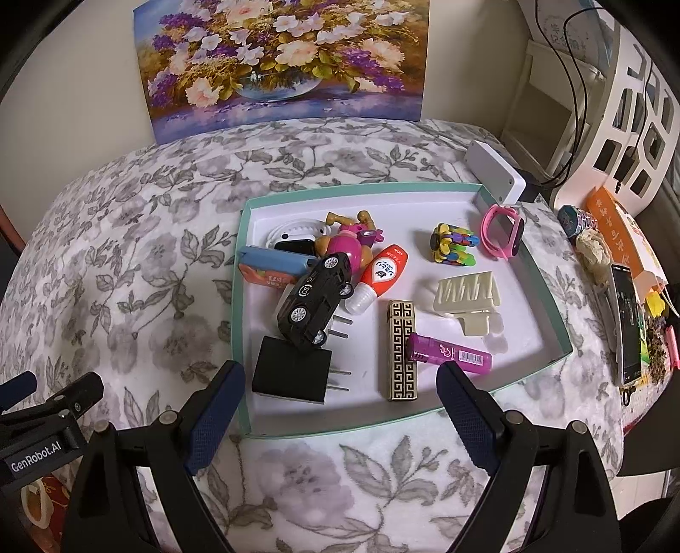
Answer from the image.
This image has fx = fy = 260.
what's the real distance point (377, 220) to point (342, 466)
(in inches) Number only.

9.5

How much distance lies between point (502, 319) and point (460, 462), point to point (inches)? Number only.

5.4

What is the true 3D distance from point (233, 115) to point (161, 244) (inches)? Number only.

13.0

Which is further off, point (502, 319) or point (460, 462)?

point (502, 319)

Give me the depth of point (233, 115). (in inches) Number only.

16.1

Which is closer to the camera if you compare point (377, 220) and point (235, 277)?

point (235, 277)

Report the depth value at point (161, 244). (in inches) Number only.

10.6

Under 4 in from the camera, point (342, 466)? Answer yes or no.

No

